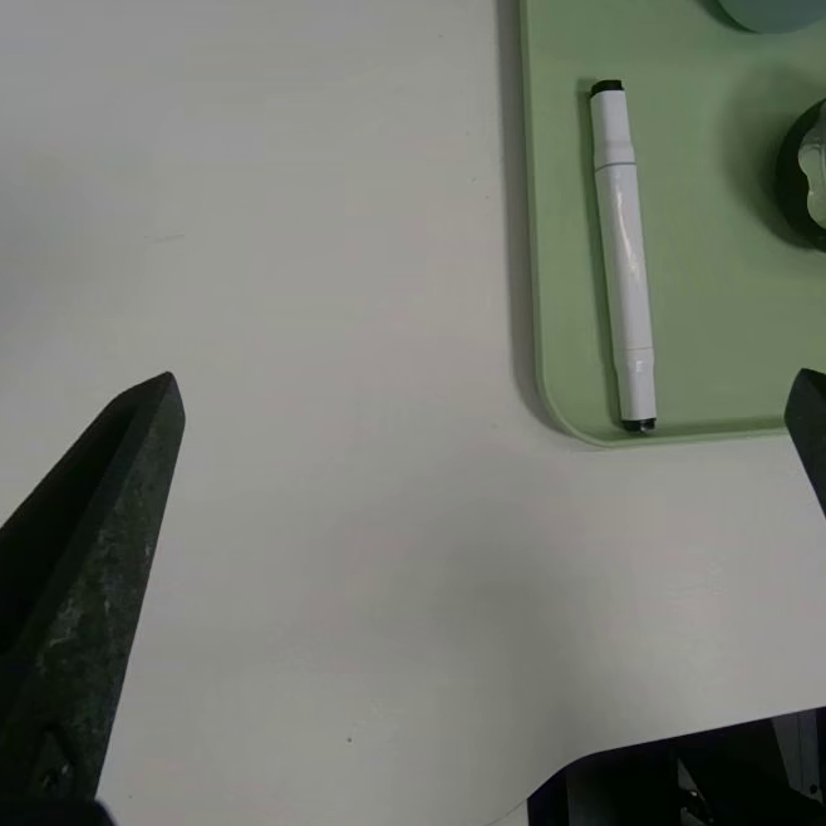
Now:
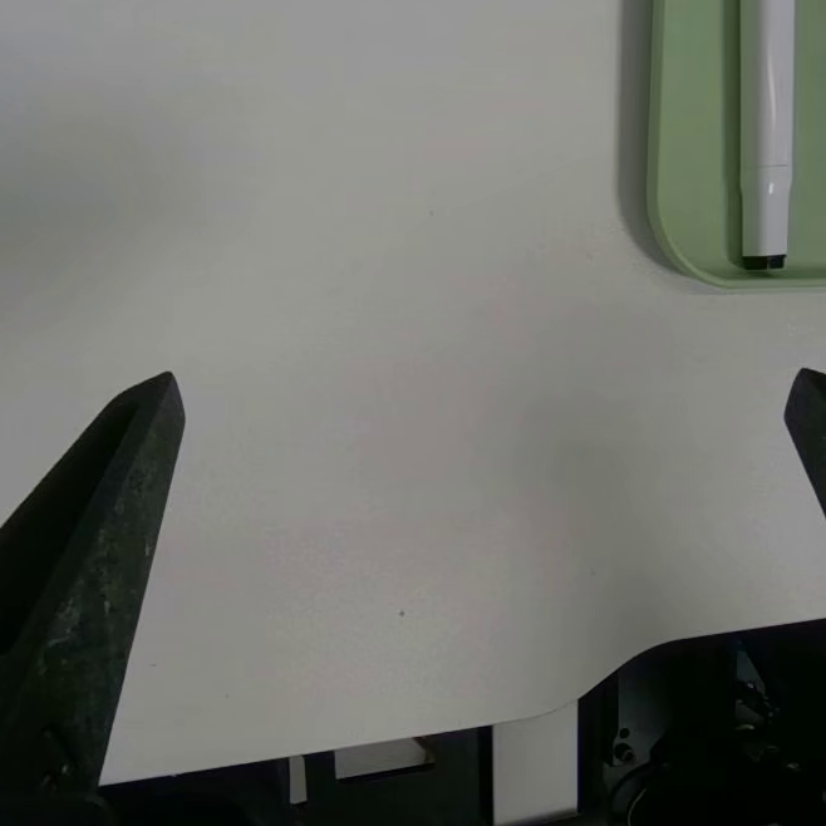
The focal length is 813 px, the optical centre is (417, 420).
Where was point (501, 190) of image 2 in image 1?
[417, 377]
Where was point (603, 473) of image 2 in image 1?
[518, 605]
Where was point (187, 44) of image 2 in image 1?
[162, 280]
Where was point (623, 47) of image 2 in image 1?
[509, 261]
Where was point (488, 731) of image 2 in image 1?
out of view
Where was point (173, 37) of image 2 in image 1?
[151, 275]
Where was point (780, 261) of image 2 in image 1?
[651, 423]
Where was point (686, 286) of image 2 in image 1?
[573, 446]
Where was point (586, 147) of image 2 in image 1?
[485, 339]
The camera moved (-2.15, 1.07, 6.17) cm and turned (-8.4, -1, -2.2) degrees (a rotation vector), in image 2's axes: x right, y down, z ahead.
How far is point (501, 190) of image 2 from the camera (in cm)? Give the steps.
Match in image 1: (417, 377)
Lens distortion: small
With the camera's turn undone = (417, 377) rotated by (8.4, 1, 2.2) degrees = (435, 256)
Parallax in x = 435 - 501 = -66 px
Pixels from centre = 435 - 417 = 18 px
Depth = (focal length * move right - pixels from centre * move ahead) / parallax = (813 * (-2.15) - 18 * 6.17) / (-66) = (-1747.95 - 111.06) / (-66) = -1859.01 / (-66) = 28.2 cm
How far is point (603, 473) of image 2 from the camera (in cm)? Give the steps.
Match in image 1: (518, 605)
Lens distortion: small
With the camera's turn undone = (518, 605) rotated by (8.4, 1, 2.2) degrees = (525, 487)
Parallax in x = 525 - 603 = -78 px
Pixels from centre = 525 - 417 = 108 px
Depth = (focal length * move right - pixels from centre * move ahead) / parallax = (813 * (-2.15) - 108 * 6.17) / (-78) = (-1747.95 - 666.36) / (-78) = -2414.31 / (-78) = 31.0 cm
